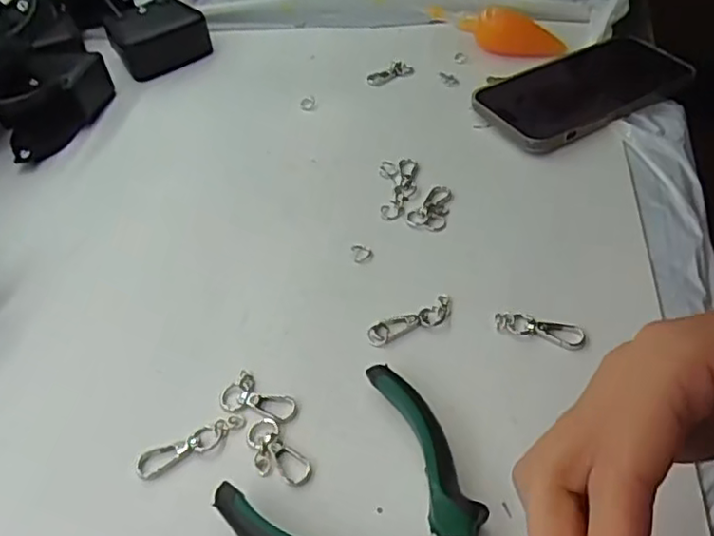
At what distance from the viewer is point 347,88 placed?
0.528m

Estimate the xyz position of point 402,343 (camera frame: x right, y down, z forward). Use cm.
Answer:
(2.4, 4.0, 33.8)

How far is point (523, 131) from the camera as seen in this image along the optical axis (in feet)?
1.422

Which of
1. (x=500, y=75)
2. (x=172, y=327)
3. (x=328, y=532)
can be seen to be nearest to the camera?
(x=328, y=532)

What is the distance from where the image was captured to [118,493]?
29.9 cm

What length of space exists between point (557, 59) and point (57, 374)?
1.376 feet

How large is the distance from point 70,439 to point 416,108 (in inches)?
13.12

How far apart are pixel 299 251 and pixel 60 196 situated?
0.188 meters

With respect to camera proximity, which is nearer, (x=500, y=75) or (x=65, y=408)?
(x=65, y=408)

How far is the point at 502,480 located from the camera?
281mm

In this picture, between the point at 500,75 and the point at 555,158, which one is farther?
the point at 500,75

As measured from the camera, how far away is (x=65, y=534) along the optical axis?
28.9 centimetres

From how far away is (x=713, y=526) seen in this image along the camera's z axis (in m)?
0.254

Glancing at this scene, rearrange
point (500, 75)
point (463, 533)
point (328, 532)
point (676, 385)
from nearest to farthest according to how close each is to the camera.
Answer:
point (676, 385), point (463, 533), point (328, 532), point (500, 75)

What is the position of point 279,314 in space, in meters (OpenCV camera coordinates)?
(-0.043, 0.026, 0.364)

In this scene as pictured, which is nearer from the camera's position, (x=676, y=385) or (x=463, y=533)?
(x=676, y=385)

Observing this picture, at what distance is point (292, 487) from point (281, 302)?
11.1cm

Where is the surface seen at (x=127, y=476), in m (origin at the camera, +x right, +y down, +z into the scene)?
(-0.104, 0.095, 0.304)

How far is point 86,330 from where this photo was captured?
37.6cm

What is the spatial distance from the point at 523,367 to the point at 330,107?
0.928 ft

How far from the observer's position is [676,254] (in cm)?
35.2

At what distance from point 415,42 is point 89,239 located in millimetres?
303

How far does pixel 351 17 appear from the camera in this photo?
0.599m
